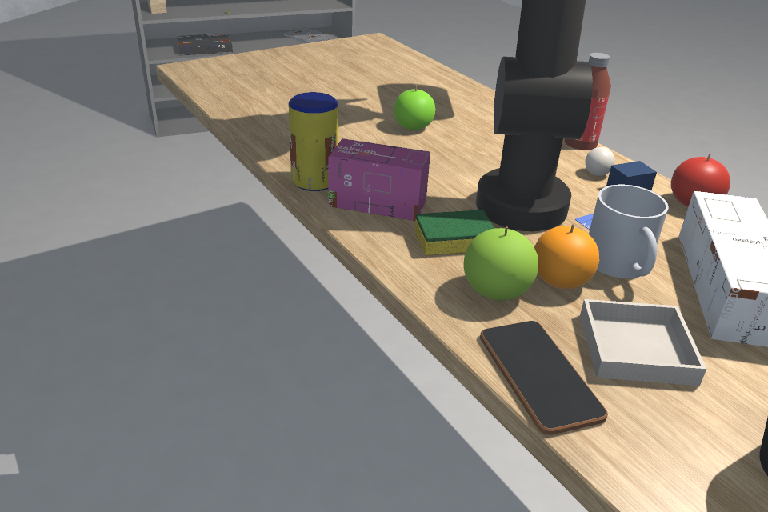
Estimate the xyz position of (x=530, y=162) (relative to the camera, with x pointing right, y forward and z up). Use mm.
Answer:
(184, 871, 117)

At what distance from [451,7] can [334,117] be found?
11.560ft

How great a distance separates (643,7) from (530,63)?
404.4 centimetres

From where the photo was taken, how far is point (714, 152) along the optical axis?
2.591 metres

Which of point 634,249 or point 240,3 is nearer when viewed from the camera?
point 634,249

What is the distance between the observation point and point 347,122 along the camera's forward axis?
116.5cm

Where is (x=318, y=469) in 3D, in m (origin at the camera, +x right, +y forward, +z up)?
(-0.124, 1.320, -0.406)

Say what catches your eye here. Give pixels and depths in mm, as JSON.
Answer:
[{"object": "can", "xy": [312, 138], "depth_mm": 916}, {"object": "box", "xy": [729, 265], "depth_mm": 731}]

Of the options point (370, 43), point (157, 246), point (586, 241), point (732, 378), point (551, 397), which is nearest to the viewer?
point (551, 397)

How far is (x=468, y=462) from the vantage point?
1.347 m

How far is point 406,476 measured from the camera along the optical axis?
1.314 metres

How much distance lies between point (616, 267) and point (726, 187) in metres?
0.242

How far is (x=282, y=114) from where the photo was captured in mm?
1184

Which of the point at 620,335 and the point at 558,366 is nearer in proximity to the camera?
the point at 558,366

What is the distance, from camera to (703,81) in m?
3.247

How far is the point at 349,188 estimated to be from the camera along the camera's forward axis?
2.978ft

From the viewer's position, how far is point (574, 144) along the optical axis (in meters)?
1.115

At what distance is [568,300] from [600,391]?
0.142 metres
